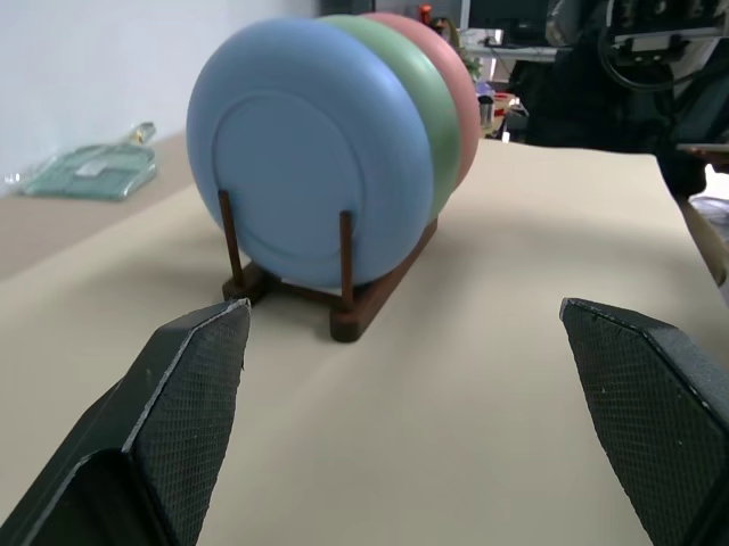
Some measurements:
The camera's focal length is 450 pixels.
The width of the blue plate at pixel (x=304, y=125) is 167 mm.
